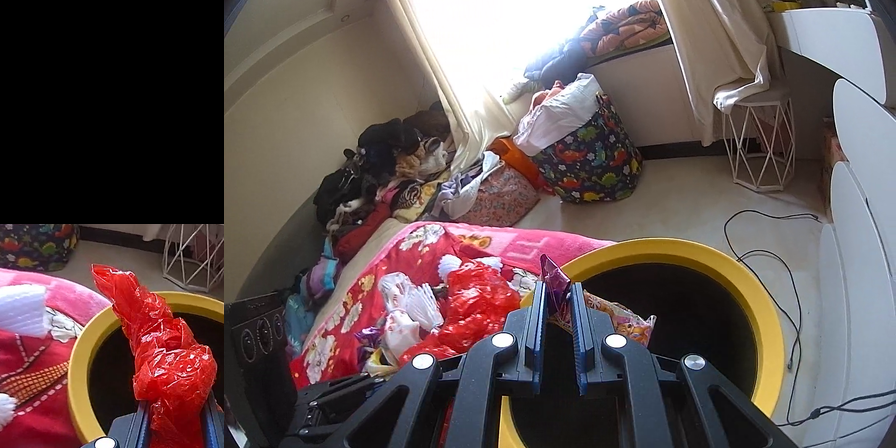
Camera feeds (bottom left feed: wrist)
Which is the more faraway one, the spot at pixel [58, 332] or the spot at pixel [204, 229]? The spot at pixel [204, 229]
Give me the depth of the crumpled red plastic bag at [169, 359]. 115 mm
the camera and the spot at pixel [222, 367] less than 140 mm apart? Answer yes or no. No
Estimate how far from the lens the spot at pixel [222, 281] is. 1314 mm
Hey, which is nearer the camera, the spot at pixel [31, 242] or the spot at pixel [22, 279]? The spot at pixel [22, 279]
